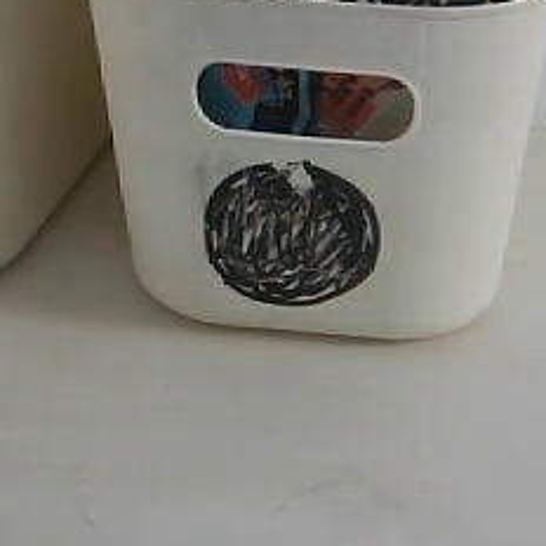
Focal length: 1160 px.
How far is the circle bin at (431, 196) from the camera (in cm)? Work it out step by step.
Actual size: about 15.6 cm
Edges: (109, 97), (535, 97)
Size in pixels = 535 - 109 = 426 px
Depth = focal length * actual size / size in pixels = 1160 * 15.6 / 426 = 42.5 cm
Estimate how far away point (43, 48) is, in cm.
48.8
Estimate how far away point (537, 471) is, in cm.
41.6
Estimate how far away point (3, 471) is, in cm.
40.1
